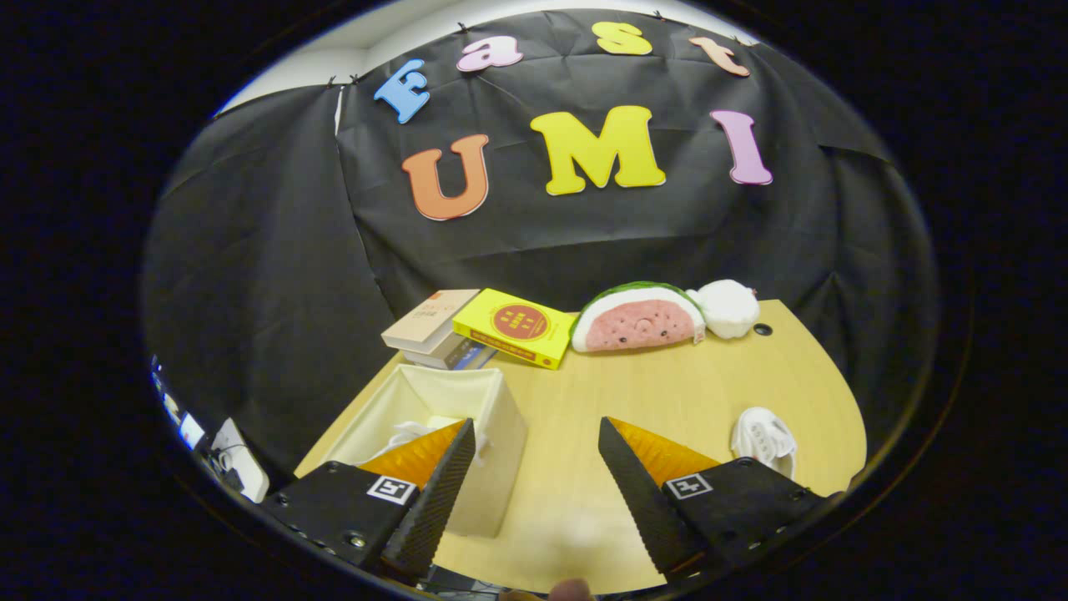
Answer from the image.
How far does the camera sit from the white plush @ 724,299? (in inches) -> about 19.9 inches
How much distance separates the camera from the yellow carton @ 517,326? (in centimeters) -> about 61.1 centimeters
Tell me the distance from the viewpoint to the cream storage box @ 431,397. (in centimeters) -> about 39.3 centimeters
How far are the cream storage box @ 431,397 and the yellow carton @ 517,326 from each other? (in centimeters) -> about 27.9 centimeters
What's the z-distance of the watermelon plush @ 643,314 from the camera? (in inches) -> about 20.8 inches
